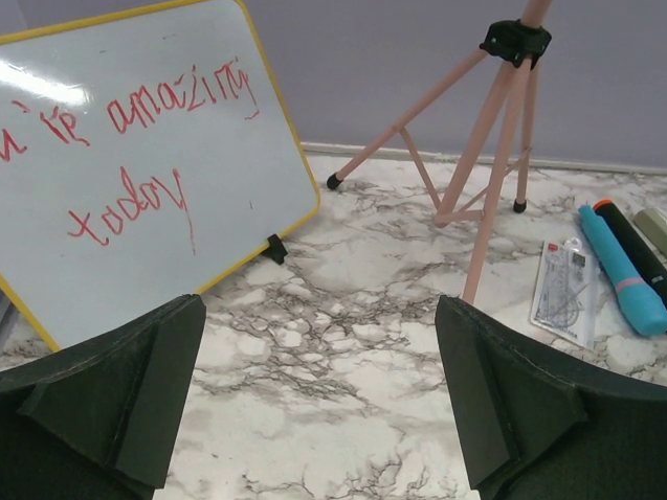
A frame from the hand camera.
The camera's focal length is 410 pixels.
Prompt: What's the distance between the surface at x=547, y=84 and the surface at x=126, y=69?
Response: 628 mm

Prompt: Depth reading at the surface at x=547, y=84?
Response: 673 mm

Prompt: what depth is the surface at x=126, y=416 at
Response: 95 mm

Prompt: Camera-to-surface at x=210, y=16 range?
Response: 445 mm

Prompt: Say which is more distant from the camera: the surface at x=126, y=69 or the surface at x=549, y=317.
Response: the surface at x=549, y=317

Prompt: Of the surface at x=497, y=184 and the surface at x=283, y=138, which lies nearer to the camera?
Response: the surface at x=497, y=184

